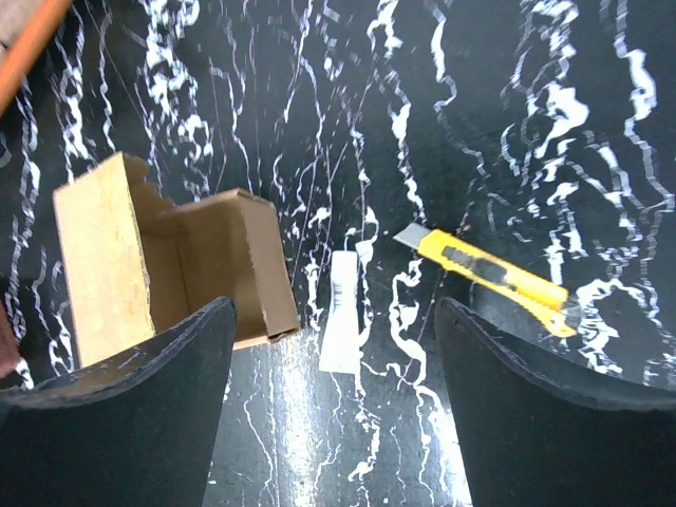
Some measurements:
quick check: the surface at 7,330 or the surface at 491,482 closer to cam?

The surface at 491,482.

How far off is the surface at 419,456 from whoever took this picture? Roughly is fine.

About 13 in.

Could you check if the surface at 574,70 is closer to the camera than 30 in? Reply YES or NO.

YES.

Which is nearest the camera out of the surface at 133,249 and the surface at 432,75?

The surface at 133,249.

